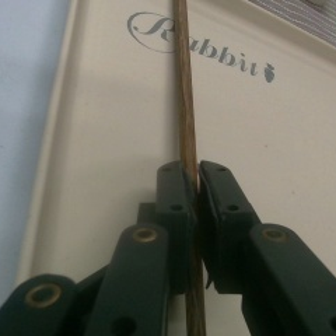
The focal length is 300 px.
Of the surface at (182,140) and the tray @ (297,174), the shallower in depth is the surface at (182,140).
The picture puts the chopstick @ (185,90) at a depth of 0.14 m.
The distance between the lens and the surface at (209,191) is 0.09 m.
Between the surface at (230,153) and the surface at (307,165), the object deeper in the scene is the surface at (307,165).
